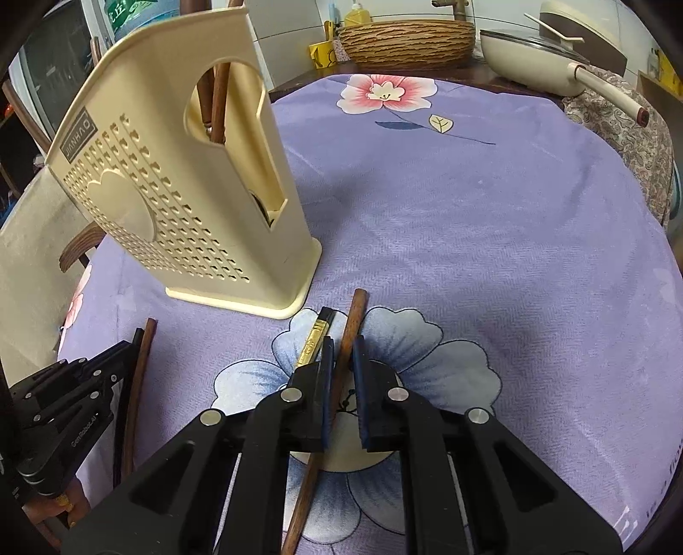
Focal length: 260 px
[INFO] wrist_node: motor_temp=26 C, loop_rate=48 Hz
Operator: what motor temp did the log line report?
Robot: The log reports a motor temp of 26 C.
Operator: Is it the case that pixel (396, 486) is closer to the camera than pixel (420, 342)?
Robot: yes
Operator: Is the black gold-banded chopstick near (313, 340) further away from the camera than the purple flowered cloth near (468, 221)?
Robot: no
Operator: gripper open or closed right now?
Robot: It's slightly open, with a narrow gap between the fingers.
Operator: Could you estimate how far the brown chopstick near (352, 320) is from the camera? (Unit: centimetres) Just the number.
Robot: 13.7
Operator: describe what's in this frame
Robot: A black two-finger gripper is over a purple flowered tablecloth with some chopsticks and a cream perforated holder, with a second gripper at the left and a woven basket and a pan in the background.
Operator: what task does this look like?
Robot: It looks like chopsticks are being picked up from the table and put in the holder.
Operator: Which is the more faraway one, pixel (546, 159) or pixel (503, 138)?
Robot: pixel (503, 138)
